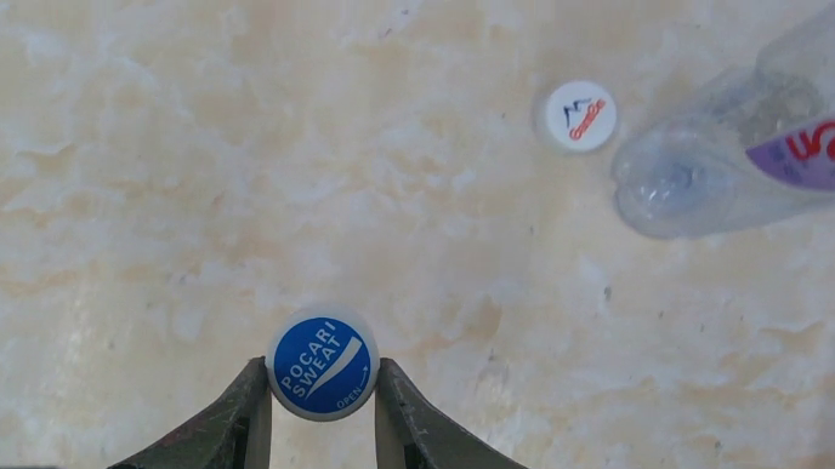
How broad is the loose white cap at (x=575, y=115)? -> roughly 0.032 m
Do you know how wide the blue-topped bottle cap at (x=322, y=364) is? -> The blue-topped bottle cap at (x=322, y=364): about 0.030 m.
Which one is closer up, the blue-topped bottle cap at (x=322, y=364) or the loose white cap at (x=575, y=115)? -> The blue-topped bottle cap sits closer.
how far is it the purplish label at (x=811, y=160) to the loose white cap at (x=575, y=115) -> Straight line: 0.100 m.
